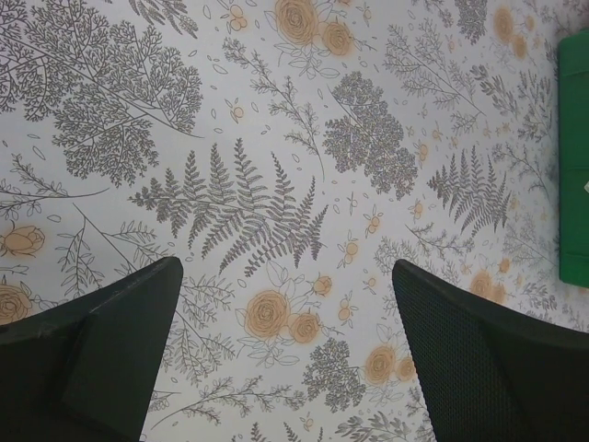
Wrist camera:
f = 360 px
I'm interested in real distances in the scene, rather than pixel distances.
range the point at column 157, row 247 to the point at column 174, row 250	1.1 centimeters
larger camera distance the point at column 495, row 196 or the point at column 561, row 244	the point at column 561, row 244
the point at column 318, row 324 range from camera	32.0 centimeters
the point at column 174, row 250 depth estimate	25.2 centimeters
